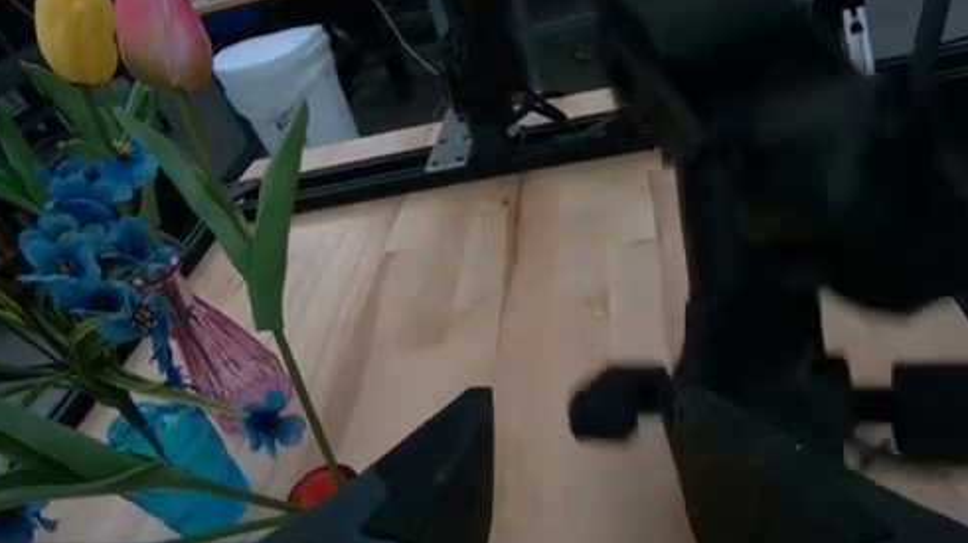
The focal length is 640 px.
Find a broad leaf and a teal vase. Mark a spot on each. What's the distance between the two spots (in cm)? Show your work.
Broad leaf: at (279, 186), depth ≈ 26.8 cm
Teal vase: at (196, 512), depth ≈ 42.8 cm
Offset across the image ≈ 22.3 cm
Depth offset = 42.8 - 26.8 = 16.0 cm
Total distance = √(offset across the image² + depth offset²) = √(22.3² + 16.0²) = 27.4 cm
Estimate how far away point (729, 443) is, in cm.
8.3
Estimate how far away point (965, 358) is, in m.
0.412
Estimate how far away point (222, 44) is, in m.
2.836
